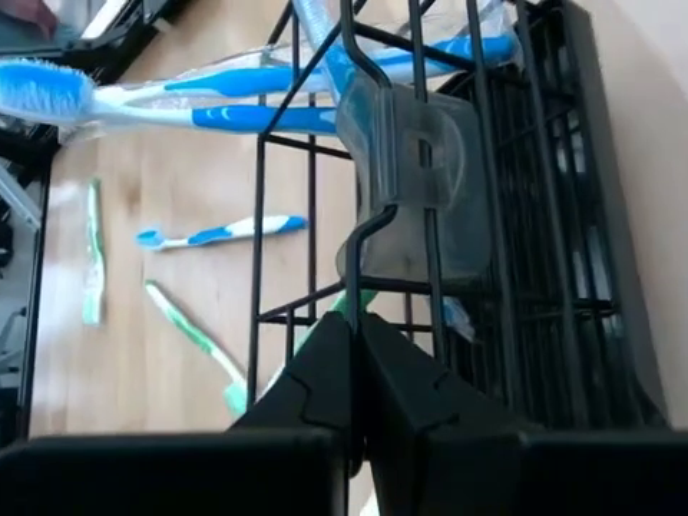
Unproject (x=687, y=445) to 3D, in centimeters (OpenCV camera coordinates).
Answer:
(2.6, 1.4, 3.7)

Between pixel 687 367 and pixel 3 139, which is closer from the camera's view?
pixel 687 367

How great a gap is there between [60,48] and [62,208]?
0.199 m

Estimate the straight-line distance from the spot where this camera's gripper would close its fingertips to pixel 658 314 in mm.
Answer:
130

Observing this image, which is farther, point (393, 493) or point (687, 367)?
point (687, 367)

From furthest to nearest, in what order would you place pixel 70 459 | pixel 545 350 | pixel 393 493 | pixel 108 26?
pixel 108 26 → pixel 545 350 → pixel 393 493 → pixel 70 459

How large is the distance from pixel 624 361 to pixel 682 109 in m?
0.105

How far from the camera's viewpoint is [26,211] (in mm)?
597

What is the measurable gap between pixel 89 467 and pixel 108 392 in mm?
426

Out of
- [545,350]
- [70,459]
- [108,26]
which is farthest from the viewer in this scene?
[108,26]

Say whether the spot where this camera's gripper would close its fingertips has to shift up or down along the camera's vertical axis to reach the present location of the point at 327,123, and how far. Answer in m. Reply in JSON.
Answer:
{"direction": "up", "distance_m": 0.062}

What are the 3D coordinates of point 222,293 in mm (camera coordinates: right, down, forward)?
(-89, 25, 334)

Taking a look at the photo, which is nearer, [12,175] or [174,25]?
[174,25]

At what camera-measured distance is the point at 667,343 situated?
173mm

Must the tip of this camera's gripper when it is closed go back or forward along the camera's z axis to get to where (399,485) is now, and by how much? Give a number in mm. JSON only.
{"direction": "back", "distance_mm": 37}

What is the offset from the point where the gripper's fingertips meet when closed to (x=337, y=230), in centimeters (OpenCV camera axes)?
(-0.7, -3.5, 17.1)

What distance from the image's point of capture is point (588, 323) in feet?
0.528

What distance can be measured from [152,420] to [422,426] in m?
0.344

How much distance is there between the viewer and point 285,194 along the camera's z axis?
317 millimetres

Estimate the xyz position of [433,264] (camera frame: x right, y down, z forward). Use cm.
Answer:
(2.0, 0.1, 10.7)

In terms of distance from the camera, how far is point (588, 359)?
0.160 metres

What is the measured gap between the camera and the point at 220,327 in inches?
12.89

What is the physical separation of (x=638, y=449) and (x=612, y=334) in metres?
0.140

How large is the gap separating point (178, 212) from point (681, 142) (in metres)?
0.349

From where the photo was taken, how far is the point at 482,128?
124 millimetres

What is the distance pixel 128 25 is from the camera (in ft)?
1.717

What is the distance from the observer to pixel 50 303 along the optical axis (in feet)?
1.728
